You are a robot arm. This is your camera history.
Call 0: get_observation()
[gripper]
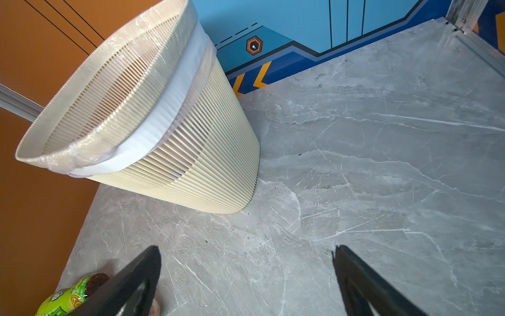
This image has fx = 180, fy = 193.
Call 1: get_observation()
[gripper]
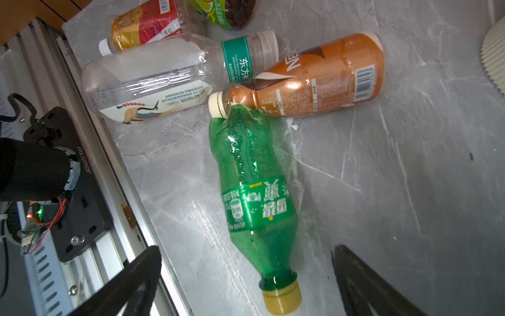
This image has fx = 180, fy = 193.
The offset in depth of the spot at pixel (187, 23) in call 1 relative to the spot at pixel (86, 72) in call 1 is 3.0 cm.
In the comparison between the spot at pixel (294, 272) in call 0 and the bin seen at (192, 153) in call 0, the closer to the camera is the bin seen at (192, 153) in call 0.
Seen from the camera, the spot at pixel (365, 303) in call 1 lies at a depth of 7.3 cm.
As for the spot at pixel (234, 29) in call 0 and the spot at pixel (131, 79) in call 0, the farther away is the spot at pixel (234, 29) in call 0.
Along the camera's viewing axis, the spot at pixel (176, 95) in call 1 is 18.7 cm out.
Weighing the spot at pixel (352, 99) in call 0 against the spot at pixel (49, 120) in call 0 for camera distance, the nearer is the spot at pixel (49, 120) in call 0.
